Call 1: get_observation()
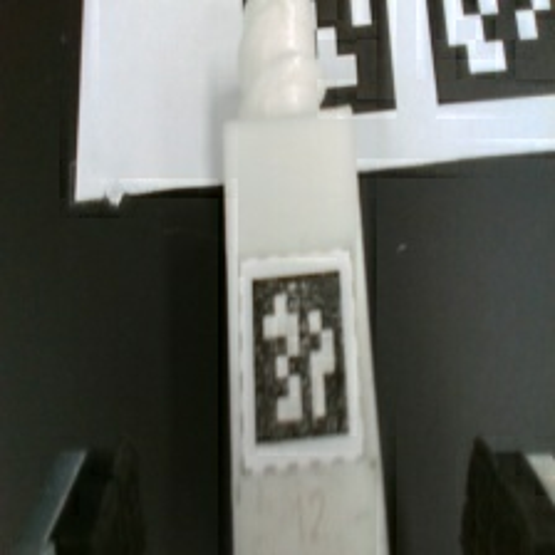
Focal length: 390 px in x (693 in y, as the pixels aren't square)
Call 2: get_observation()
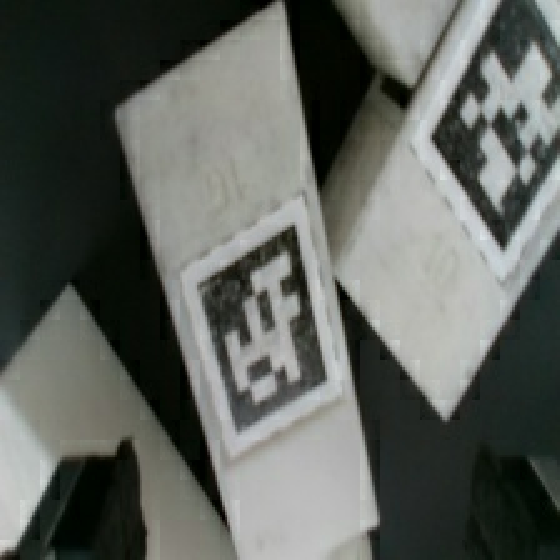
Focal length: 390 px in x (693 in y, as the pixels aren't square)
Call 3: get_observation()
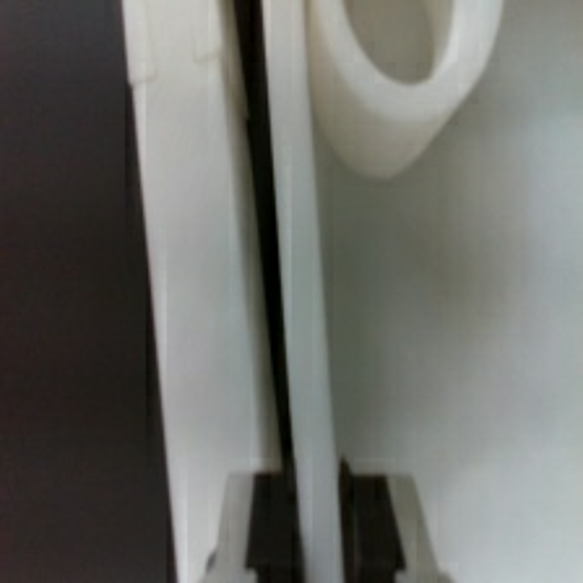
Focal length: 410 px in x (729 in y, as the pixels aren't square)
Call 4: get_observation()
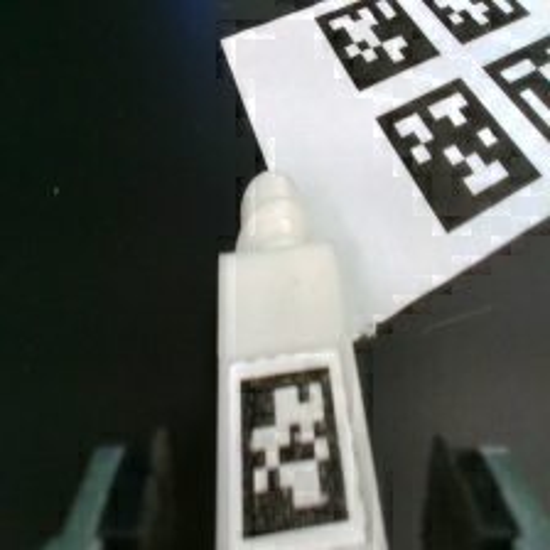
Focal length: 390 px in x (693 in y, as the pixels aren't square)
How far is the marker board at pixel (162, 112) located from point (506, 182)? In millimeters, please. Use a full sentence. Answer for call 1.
As the crow flies, the marker board at pixel (162, 112) to point (506, 182) is 108 mm.
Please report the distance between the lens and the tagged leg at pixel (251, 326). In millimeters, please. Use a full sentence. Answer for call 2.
The depth of the tagged leg at pixel (251, 326) is 76 mm.
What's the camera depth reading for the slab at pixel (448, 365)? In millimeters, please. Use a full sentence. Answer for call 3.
The depth of the slab at pixel (448, 365) is 84 mm.
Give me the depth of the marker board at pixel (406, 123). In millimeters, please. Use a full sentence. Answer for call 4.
The marker board at pixel (406, 123) has a depth from the camera of 170 mm.
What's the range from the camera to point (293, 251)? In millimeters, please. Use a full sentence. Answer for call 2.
The picture puts point (293, 251) at a depth of 73 mm.
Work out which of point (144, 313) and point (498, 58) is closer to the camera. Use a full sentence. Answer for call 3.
Of point (144, 313) and point (498, 58), the one in front from the camera's view is point (498, 58).
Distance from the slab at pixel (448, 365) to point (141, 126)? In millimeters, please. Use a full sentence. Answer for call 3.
The actual distance between point (141, 126) and the slab at pixel (448, 365) is close to 72 mm.
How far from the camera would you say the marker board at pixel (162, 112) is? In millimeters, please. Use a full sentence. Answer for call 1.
The distance from the camera to the marker board at pixel (162, 112) is 123 mm.
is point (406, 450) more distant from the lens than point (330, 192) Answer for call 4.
No
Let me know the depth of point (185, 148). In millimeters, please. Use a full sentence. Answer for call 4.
The distance between the camera and point (185, 148) comes out to 167 mm.
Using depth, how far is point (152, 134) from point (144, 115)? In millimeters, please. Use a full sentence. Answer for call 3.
Point (152, 134) and point (144, 115) are 3 mm apart.
